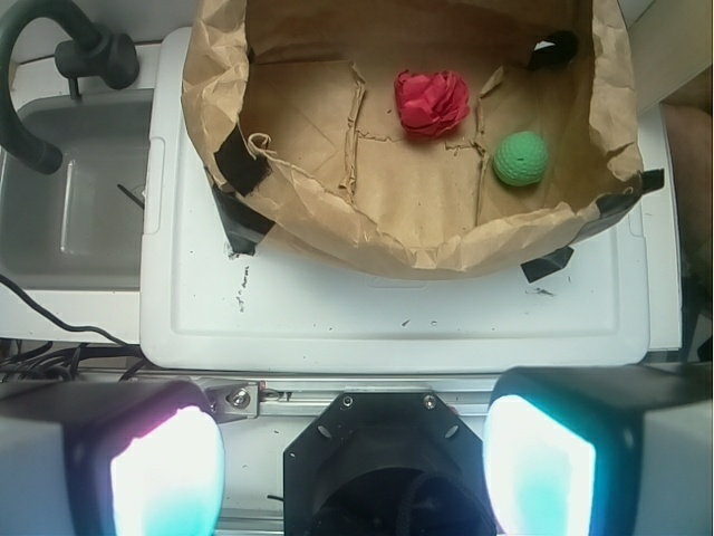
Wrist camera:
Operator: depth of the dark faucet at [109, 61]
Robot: I'd say 29.2 cm.
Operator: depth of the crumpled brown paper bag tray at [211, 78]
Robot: I'd say 19.3 cm.
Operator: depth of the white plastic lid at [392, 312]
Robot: I'd say 28.0 cm.
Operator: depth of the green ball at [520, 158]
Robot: I'd say 25.8 cm.
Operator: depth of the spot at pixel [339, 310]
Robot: I'd say 28.2 cm.
